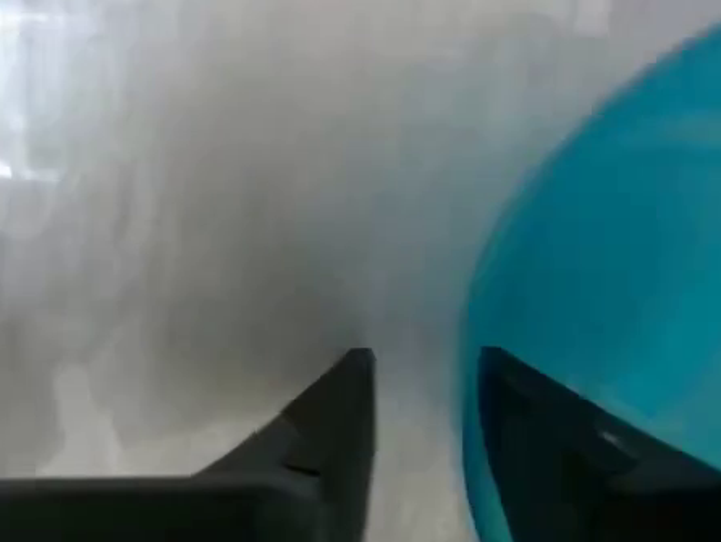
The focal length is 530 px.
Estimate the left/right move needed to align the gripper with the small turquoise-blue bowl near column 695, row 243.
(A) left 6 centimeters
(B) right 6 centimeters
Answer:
(B) right 6 centimeters
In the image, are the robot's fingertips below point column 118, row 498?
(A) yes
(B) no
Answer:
(B) no
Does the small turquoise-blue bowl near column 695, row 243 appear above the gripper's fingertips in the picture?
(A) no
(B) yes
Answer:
(B) yes
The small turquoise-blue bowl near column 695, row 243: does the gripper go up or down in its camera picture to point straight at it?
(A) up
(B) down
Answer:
(A) up
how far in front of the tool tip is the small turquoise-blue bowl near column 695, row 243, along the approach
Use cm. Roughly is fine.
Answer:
2 centimeters
